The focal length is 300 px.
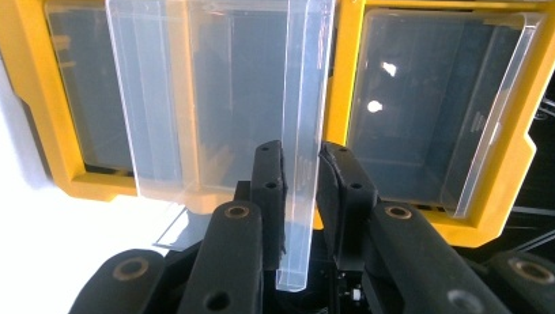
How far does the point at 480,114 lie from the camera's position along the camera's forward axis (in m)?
0.166

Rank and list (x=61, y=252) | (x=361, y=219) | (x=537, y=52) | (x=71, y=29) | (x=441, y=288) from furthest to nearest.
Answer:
(x=61, y=252), (x=71, y=29), (x=537, y=52), (x=361, y=219), (x=441, y=288)

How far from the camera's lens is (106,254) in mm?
293

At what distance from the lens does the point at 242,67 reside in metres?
0.172

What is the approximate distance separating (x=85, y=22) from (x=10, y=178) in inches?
4.52

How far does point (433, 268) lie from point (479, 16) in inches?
6.44

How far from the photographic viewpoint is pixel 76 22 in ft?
0.581

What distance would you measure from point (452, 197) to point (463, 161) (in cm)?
2.4

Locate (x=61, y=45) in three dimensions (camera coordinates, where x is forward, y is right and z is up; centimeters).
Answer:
(18.5, -13.6, 7.0)

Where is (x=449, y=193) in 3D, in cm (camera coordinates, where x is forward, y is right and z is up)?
(18.9, 11.0, -2.4)

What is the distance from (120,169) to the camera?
21.7 centimetres

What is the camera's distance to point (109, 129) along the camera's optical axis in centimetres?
20.6

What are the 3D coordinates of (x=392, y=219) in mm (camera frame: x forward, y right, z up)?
(69, 27, -15)

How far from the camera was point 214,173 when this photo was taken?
19.6cm

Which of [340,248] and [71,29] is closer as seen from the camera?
[340,248]

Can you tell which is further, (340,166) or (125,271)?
(340,166)

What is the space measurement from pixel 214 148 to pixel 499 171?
0.547 feet

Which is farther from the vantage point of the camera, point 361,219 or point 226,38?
point 226,38

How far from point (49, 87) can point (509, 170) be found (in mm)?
280

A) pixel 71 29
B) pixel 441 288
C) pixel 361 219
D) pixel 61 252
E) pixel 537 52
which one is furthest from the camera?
pixel 61 252

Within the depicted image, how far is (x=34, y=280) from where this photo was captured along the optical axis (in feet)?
0.718

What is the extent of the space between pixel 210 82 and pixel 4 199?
15.7cm

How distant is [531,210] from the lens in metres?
1.495
